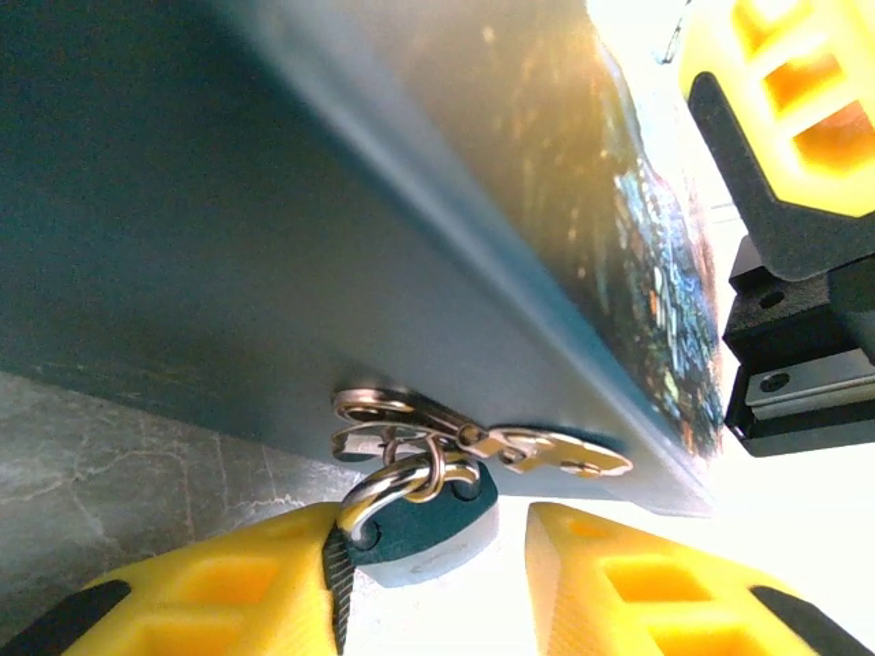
**Question:** If things can only be pushed rightward in the camera's view, which of the keys @ x=561, y=453 or the padlock @ x=424, y=540 should be pushed to widen the gap between them?
**Answer:** the keys

**Question:** To help someone find the padlock @ x=424, y=540, should I tell them to look left of the keys @ x=561, y=453 in the image?
**Answer:** yes

